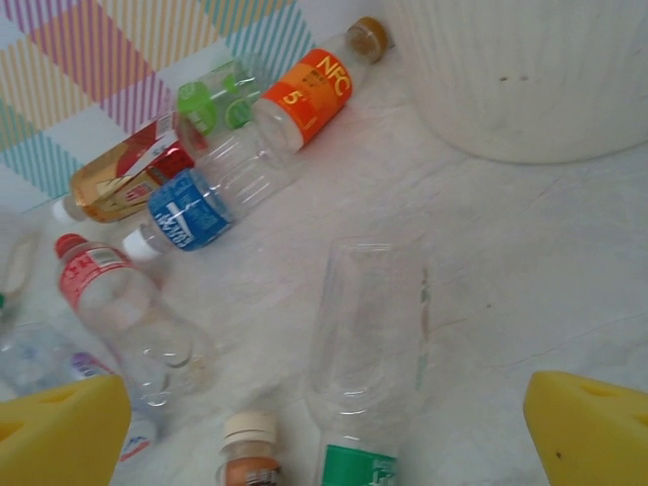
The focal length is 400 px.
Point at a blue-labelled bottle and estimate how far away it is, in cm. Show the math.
Pixel: (239, 171)
Opposite edges: (127, 252), (270, 145)
Size in pixels = sqrt((270 - 127)^2 + (252 - 145)^2) = 179 px
Actual size ≈ 15.8 cm
Depth = focal length * actual size / size in pixels = 400 * 15.8 / 179 = 35.3 cm
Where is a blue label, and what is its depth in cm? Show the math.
Pixel: (185, 208)
Opposite edges: (165, 183), (211, 240)
Size in pixels = sqrt((211 - 165)^2 + (240 - 183)^2) = 73 px
Actual size ≈ 6.1 cm
Depth = focal length * actual size / size in pixels = 400 * 6.1 / 73 = 33.4 cm
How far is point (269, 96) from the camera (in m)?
0.348
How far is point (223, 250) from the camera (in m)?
0.364
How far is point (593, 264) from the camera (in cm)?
23.4
